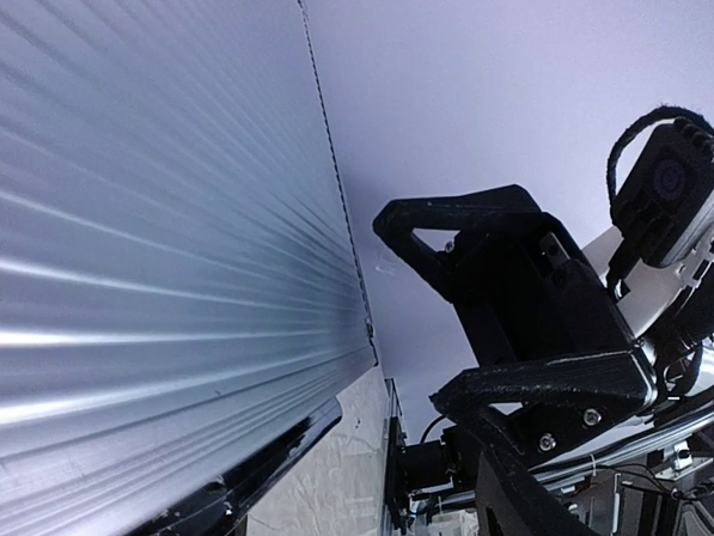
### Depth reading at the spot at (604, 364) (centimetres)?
12.5

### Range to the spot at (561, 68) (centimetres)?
59.9

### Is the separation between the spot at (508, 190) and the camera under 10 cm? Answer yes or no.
No.

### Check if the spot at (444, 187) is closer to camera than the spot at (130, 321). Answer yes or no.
No.

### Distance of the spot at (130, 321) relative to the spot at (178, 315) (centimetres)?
1.3

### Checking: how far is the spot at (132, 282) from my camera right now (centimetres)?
6.5

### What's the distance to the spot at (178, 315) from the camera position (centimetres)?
7.6

